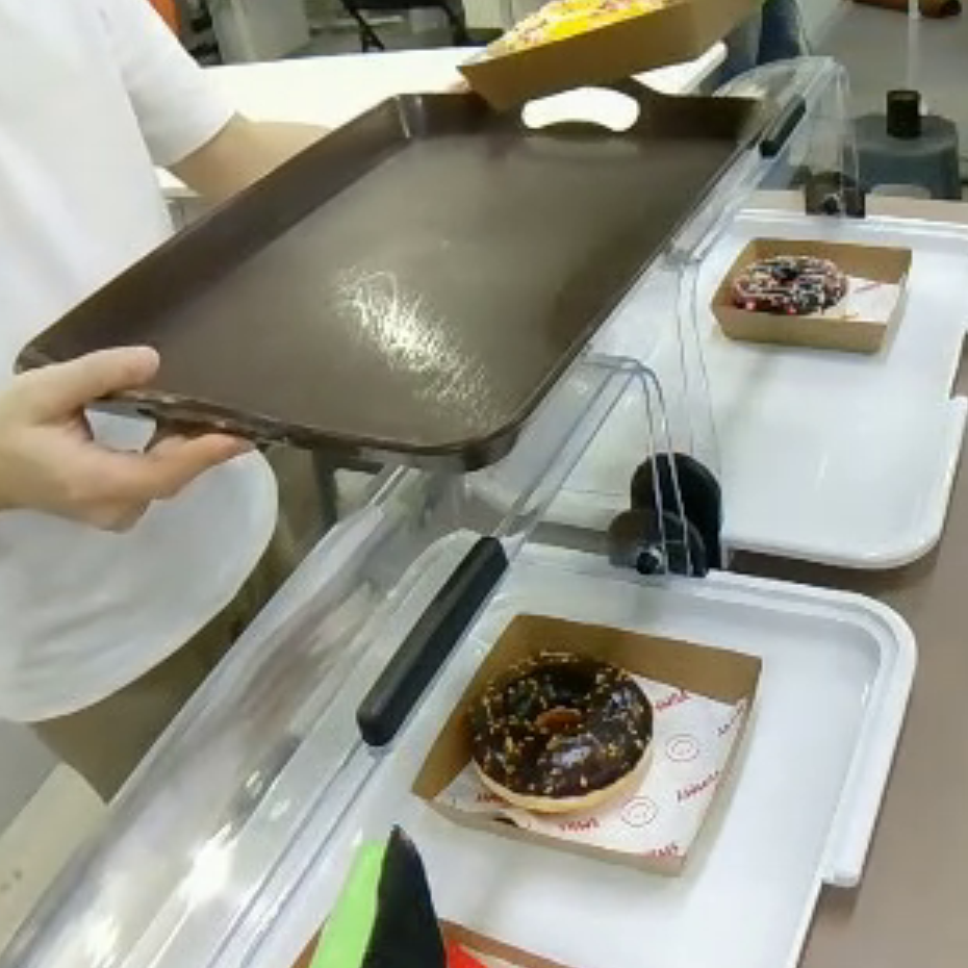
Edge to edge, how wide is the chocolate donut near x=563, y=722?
9 cm
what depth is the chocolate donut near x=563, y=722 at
56 cm
